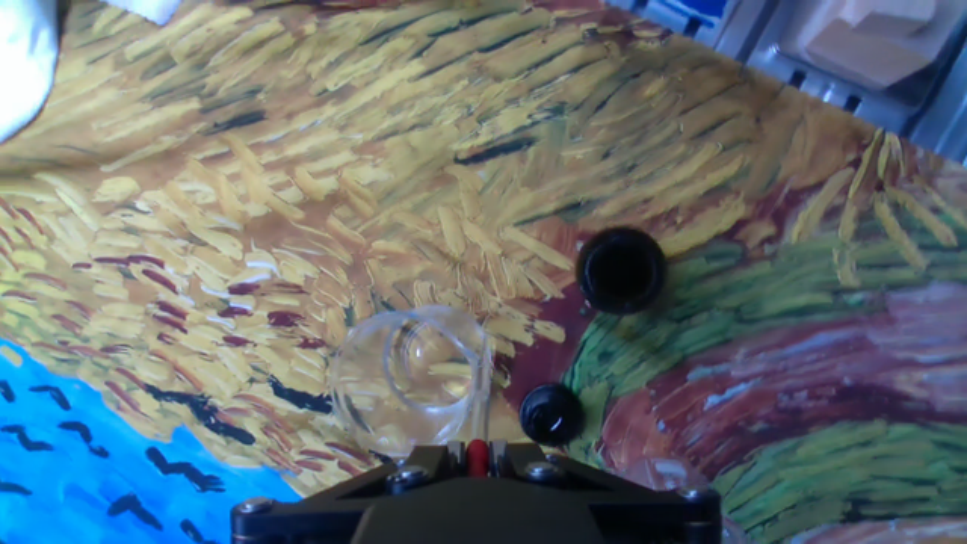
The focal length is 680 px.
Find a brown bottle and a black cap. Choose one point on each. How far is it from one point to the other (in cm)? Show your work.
Brown bottle: at (620, 271), depth ≈ 39.0 cm
Black cap: at (552, 411), depth ≈ 47.4 cm
Offset in the image plane ≈ 10.3 cm
Depth offset = 47.4 - 39.0 = 8.4 cm
Straight-line distance = sqrt(offset in the image plane^2 + depth offset^2) = sqrt(10.3^2 + 8.4^2) = 13.3 cm
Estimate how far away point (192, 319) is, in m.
0.528
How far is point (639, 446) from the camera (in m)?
0.484
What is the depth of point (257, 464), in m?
0.522
